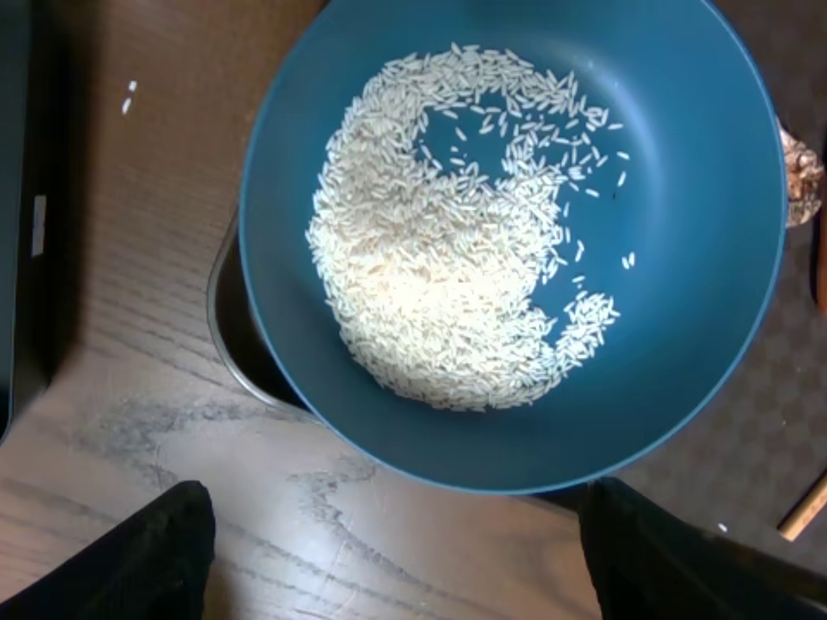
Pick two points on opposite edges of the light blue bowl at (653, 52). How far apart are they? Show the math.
Real span ≈ 19.8 cm
Edge pixels: (242, 247), (781, 247)
Span in the image = 781 − 242 = 539 px
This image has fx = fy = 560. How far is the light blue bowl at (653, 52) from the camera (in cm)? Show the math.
Distance from the camera = focal length × real span / span in the image = 560 × 19.8 / 539 = 20.6 cm
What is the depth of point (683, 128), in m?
0.225
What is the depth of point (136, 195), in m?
0.230
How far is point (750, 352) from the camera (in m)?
0.272
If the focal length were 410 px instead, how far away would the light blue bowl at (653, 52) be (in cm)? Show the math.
Distance from the camera = focal length × real span / span in the image = 410 × 19.8 / 539 = 15.1 cm
